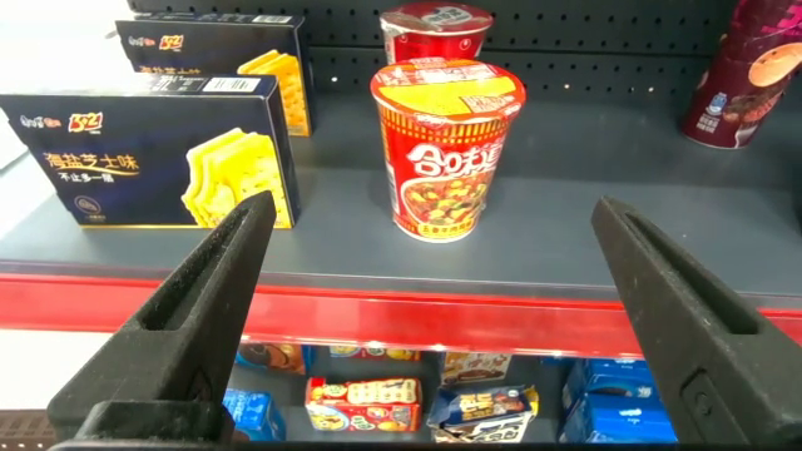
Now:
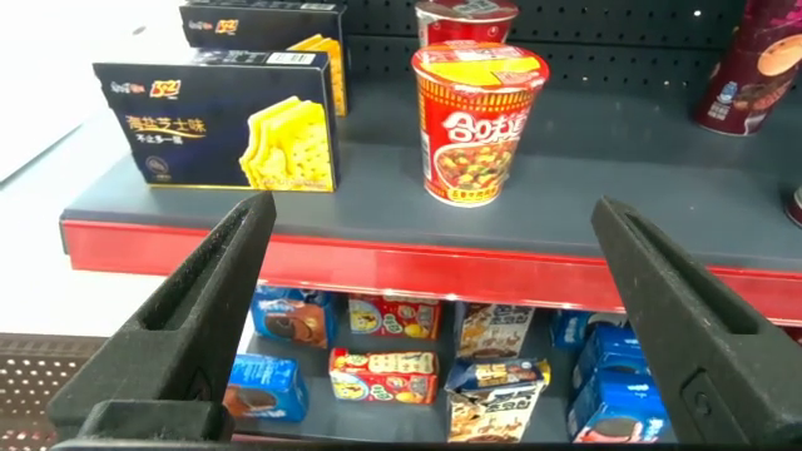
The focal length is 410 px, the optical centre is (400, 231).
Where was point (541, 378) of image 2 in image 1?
[529, 409]
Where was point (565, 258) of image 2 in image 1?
[550, 301]
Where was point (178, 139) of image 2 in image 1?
[108, 177]
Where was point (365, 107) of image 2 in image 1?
[331, 123]
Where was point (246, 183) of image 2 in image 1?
[192, 222]
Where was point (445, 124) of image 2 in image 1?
[410, 157]
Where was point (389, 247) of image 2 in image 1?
[356, 294]
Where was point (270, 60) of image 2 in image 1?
[207, 88]
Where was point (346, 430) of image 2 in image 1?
out of view
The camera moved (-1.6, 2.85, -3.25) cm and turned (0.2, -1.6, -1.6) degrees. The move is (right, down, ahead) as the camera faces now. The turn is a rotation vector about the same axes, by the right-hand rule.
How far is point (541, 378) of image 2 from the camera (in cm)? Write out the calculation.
Match in image 1: (529, 409)
Lens distortion: small
Corrected for the turn = (529, 409) rotated by (-0.2, 1.6, 1.6) degrees = (537, 416)
Parallax in y = 416 − 378 = 38 px
Pixels from centre = 416 − 231 = 185 px
Depth = (focal length × move down − pixels from centre × move ahead) ÷ parallax = (410 × 2.85 − 185 × (-3.25)) ÷ 38 = (1168.5 − (-601.25)) ÷ 38 = 1769.75 ÷ 38 = 46.6 cm
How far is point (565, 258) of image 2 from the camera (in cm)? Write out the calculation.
Match in image 1: (550, 301)
Lens distortion: small
Corrected for the turn = (550, 301) rotated by (-0.2, 1.6, 1.6) degrees = (561, 308)
Parallax in y = 308 − 258 = 50 px
Pixels from centre = 308 − 231 = 77 px
Depth = (focal length × move down − pixels from centre × move ahead) ÷ parallax = (410 × 2.85 − 77 × (-3.25)) ÷ 50 = (1168.5 − (-250.25)) ÷ 50 = 1418.75 ÷ 50 = 28.4 cm
